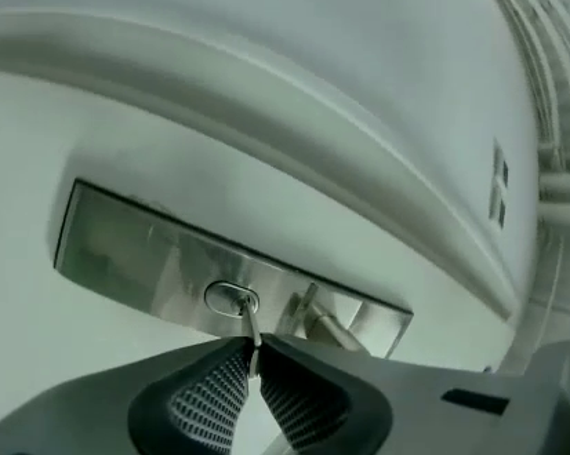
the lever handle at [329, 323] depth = 14.7cm
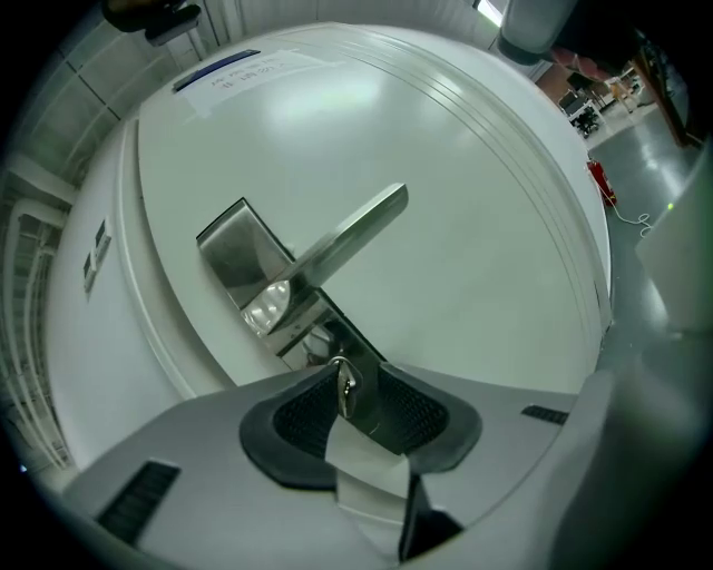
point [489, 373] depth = 17.3cm
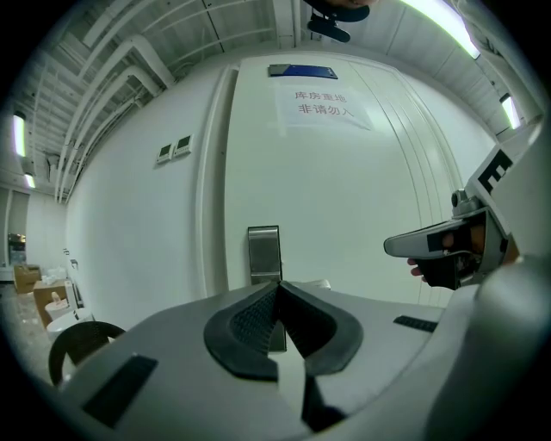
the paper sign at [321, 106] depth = 33.4cm
